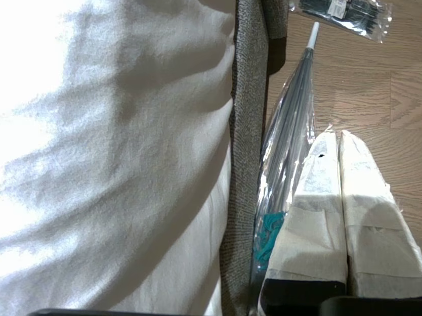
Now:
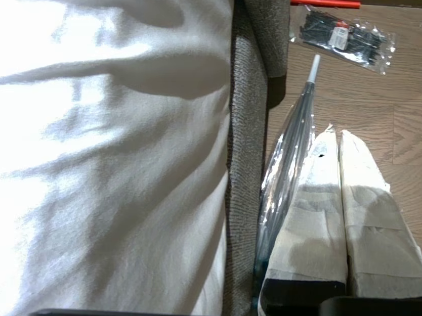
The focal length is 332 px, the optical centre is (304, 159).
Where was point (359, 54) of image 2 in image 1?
[357, 23]
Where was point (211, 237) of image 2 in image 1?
[218, 145]
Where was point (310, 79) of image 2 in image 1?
[310, 45]
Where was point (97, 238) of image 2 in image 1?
[123, 72]
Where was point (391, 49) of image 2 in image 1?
[388, 18]
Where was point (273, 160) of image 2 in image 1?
[272, 124]
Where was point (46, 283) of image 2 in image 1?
[81, 87]
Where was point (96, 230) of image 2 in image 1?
[122, 64]
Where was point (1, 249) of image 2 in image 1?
[45, 40]
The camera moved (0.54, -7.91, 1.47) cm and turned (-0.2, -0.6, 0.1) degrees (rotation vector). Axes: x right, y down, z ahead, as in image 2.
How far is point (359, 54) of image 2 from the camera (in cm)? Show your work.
Same point in image 1: (357, 23)
Lens distortion: small
Without the rotation = (357, 23) rotated by (0.2, 0.6, -0.1) degrees = (360, 21)
Parallax in y = 21 - 54 = -33 px
Pixels from centre = 21 - 159 = -138 px
Depth = (focal length * move down - pixels from centre * move ahead) / parallax = (332 * (-7.91) - (-138) * 1.47) / (-33) = (-2626.12 - (-202.86)) / (-33) = -2423.26 / (-33) = 73.4 cm
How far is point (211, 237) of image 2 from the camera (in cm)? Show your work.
Same point in image 1: (218, 145)
Lens distortion: small
Without the rotation = (218, 145) rotated by (0.2, 0.6, -0.1) degrees = (222, 144)
Parallax in y = 144 - 237 = -93 px
Pixels from centre = 144 - 159 = -15 px
Depth = (focal length * move down - pixels from centre * move ahead) / parallax = (332 * (-7.91) - (-15) * 1.47) / (-93) = (-2626.12 - (-22.05)) / (-93) = -2604.07 / (-93) = 28.0 cm
